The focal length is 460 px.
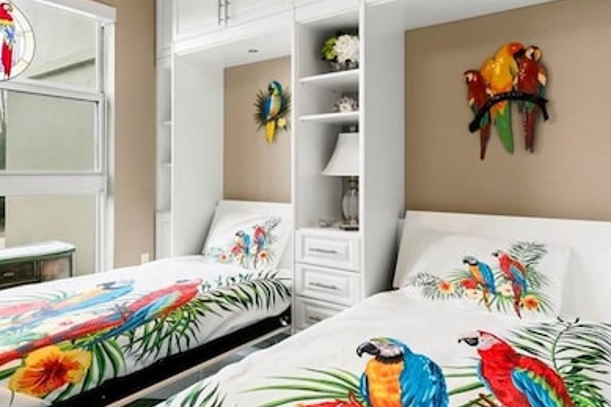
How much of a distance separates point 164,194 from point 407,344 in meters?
2.74

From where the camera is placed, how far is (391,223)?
8.46ft

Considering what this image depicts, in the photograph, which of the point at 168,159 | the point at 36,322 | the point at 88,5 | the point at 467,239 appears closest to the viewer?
the point at 36,322

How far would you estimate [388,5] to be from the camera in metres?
2.26

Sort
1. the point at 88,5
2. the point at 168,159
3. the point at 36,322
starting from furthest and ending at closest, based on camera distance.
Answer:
the point at 168,159 → the point at 88,5 → the point at 36,322

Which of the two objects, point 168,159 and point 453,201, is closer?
point 453,201

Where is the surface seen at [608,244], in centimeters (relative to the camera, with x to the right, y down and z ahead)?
(127, 16, 209)

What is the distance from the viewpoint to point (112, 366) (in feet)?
5.81

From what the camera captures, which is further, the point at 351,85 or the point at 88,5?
the point at 88,5

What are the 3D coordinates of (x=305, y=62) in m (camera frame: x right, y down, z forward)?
(-0.01, -0.82, 2.59)

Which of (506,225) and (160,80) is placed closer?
(506,225)

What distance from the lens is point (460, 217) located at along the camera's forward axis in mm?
2459

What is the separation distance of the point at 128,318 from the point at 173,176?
1.44 meters

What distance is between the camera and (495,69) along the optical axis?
236 centimetres

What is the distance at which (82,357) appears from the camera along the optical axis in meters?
1.70

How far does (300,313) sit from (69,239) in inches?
76.4

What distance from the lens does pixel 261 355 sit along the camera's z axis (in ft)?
5.21

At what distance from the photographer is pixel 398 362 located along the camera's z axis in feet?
4.94

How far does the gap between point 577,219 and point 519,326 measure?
67 cm

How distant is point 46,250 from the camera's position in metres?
2.96

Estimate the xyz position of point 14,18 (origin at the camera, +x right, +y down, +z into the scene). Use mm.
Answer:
(-1890, -1206, 2760)

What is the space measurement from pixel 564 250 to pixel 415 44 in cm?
131

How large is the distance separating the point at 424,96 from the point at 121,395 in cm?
209
